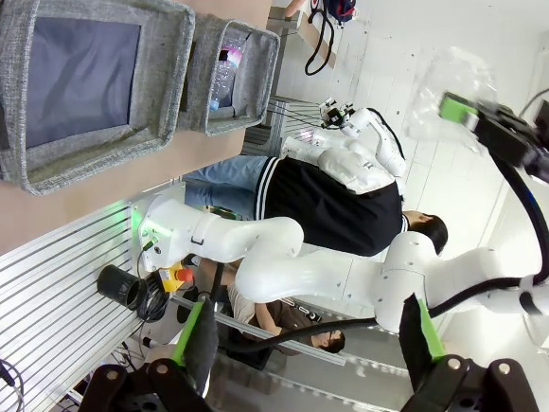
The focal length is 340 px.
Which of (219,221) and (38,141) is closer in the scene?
(38,141)

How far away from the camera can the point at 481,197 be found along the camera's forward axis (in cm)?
308.8

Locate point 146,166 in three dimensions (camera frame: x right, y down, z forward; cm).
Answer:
(-23.2, -7.3, 59.1)

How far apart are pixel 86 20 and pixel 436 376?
0.482 metres

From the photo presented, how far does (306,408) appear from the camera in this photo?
2.799m

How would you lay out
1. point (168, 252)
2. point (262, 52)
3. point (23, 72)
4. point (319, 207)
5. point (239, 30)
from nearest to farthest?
point (23, 72) < point (239, 30) < point (262, 52) < point (168, 252) < point (319, 207)

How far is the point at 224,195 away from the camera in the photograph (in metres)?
1.689

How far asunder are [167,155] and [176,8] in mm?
296

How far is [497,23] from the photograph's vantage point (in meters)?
2.677

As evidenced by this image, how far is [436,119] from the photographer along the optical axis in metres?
0.324

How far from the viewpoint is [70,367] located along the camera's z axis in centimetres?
67.1

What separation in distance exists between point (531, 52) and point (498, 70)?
48.7 centimetres

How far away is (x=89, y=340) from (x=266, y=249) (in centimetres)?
51.2

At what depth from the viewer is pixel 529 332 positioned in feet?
5.710

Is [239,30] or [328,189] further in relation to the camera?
[328,189]

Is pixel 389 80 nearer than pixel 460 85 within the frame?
No

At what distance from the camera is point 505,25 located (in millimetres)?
2646

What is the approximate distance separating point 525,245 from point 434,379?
299.7 cm

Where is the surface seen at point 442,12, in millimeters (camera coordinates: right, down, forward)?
(1712, -2021, 2863)

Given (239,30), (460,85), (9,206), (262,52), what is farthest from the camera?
(262,52)

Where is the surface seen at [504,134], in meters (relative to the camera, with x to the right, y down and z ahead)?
(0.220, -0.070, 0.273)

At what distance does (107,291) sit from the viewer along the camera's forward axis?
0.735 metres

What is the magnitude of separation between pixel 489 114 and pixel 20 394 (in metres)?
0.918
